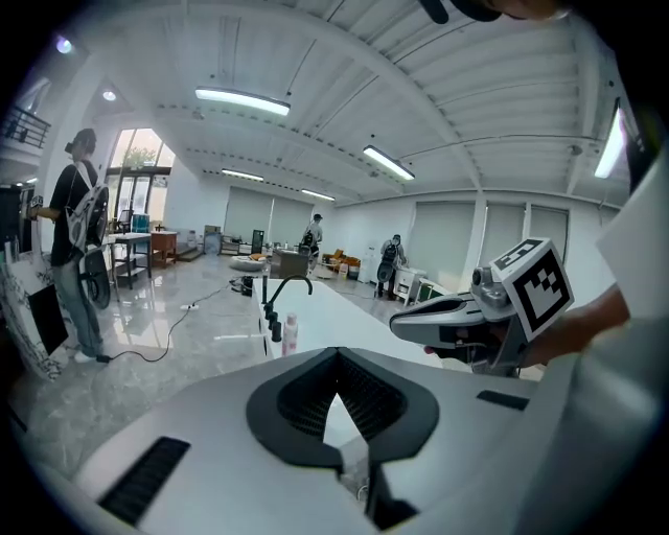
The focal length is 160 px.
Input: depth check: the surface at (237, 334) vs the surface at (285, 265), which is farther
Output: The surface at (285, 265).
Input: Which of the surface at (236, 265) and the surface at (369, 243) is the camera farther from?
Output: The surface at (369, 243).
Input: What depth would a depth sensor at the camera report for the surface at (295, 185) (m)?
Output: Roughly 4.80 m.
Input: How far off is the surface at (261, 188) from whoever took this picture (m)?
Output: Roughly 4.61 m.
Input: Could you tell me how far apart the surface at (237, 334) and the surface at (236, 265) really are (m)?
Output: Roughly 2.75 m.
Input: The surface at (369, 243) is how far from the surface at (261, 188) (m)?
Output: Roughly 3.99 m.
